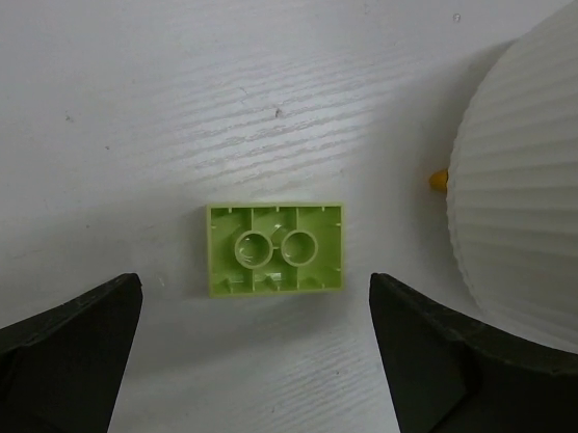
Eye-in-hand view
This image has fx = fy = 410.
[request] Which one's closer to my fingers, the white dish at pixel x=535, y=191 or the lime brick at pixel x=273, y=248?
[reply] the lime brick
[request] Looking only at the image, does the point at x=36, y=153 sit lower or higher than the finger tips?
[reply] higher
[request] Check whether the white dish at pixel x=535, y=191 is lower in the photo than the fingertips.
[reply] no
